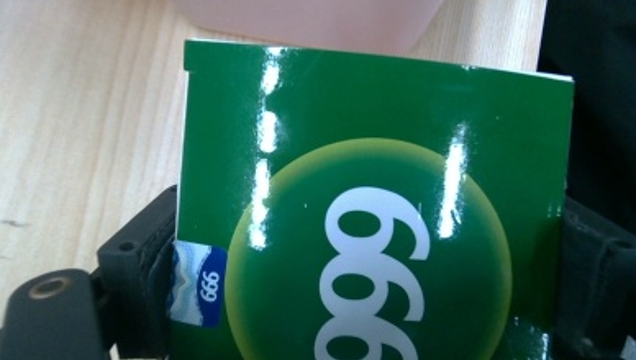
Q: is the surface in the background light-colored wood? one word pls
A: Yes
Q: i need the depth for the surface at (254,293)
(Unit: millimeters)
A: Approximately 73 millimeters.
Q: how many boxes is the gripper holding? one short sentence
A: The gripper is holding one box.
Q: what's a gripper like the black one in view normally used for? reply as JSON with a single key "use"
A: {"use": "grasping and holding objects"}
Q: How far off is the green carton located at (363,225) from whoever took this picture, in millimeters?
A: It's roughly 72 millimeters from the lens.
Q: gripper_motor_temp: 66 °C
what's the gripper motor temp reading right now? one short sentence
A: The gripper motor temperature reads 66 °C.
